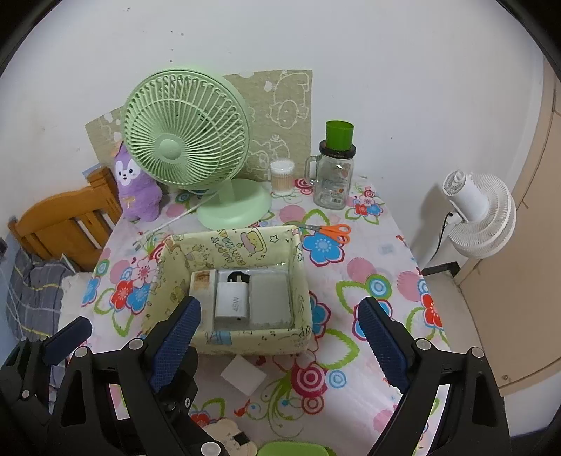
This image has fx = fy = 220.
viewer distance to the yellow fabric box at (245, 339):
7.8 inches
depth margin pixel (384, 185) over pixel (332, 213):
5.7 inches
depth of the small white block at (243, 377):
9.1 inches
pixel (377, 120) vs pixel (195, 359) depth delta:
13.5 inches
camera depth of pixel (142, 122):
8.6 inches
